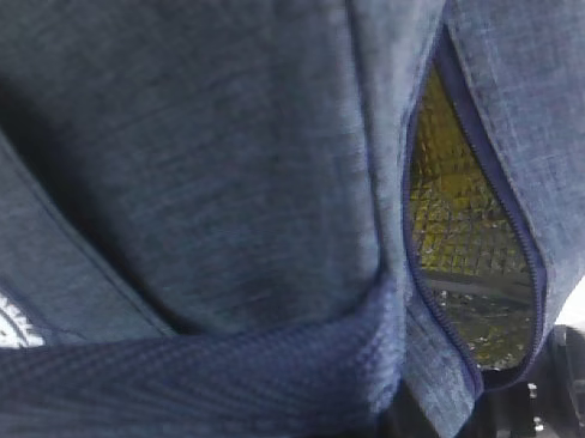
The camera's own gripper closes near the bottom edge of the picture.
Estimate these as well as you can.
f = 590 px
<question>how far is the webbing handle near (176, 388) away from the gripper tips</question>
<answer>Around 44 mm.</answer>
